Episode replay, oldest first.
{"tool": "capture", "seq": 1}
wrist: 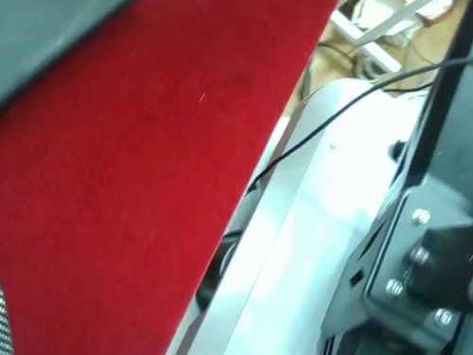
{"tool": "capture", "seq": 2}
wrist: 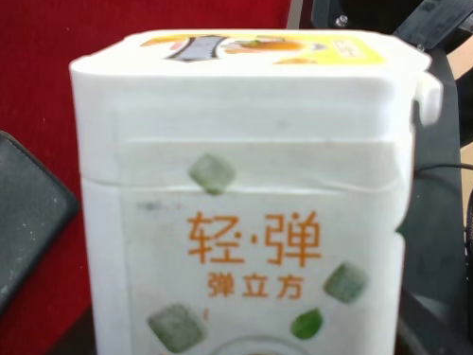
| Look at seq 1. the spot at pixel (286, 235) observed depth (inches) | 25 |
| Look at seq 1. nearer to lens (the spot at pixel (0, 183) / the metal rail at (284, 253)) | spot at pixel (0, 183) |
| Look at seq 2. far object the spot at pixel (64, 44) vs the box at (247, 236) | spot at pixel (64, 44) |
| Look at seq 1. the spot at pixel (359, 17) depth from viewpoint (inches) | 57 |
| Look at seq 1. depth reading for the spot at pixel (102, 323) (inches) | 14 |
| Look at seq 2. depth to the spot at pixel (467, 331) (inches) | 19 |
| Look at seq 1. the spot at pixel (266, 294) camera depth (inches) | 24 |
